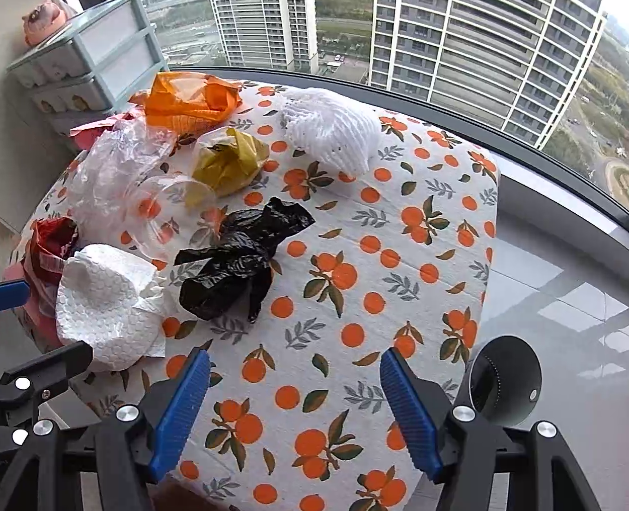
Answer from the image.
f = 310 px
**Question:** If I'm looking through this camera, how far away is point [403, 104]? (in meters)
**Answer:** 1.071 m

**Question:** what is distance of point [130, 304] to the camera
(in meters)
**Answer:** 0.234 m

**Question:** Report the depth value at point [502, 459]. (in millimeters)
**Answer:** 65 mm

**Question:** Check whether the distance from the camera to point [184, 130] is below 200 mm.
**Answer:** No

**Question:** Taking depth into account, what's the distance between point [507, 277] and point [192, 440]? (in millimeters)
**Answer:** 1086 mm

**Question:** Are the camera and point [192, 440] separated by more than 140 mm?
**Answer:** Yes

